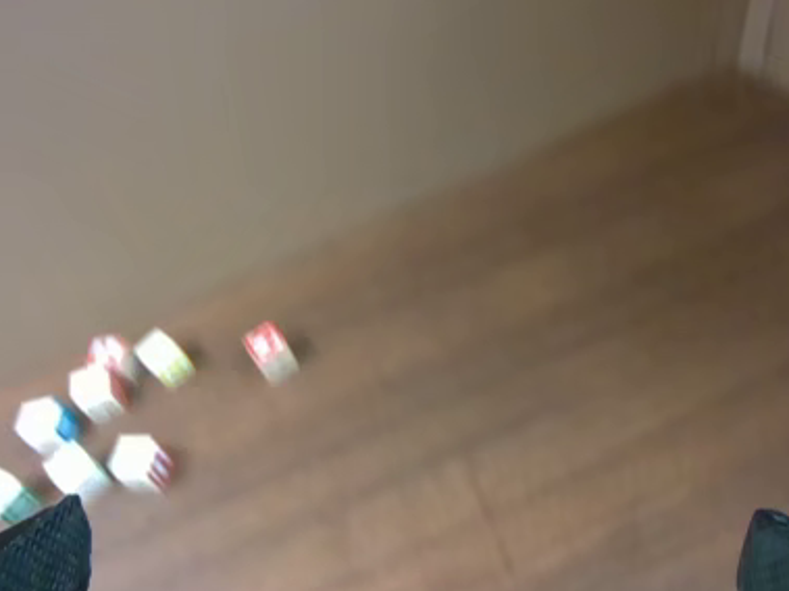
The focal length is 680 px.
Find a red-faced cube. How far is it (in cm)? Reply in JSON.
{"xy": [265, 340], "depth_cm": 58.2}
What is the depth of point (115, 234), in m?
0.601
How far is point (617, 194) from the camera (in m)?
0.657
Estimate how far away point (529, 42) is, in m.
0.637
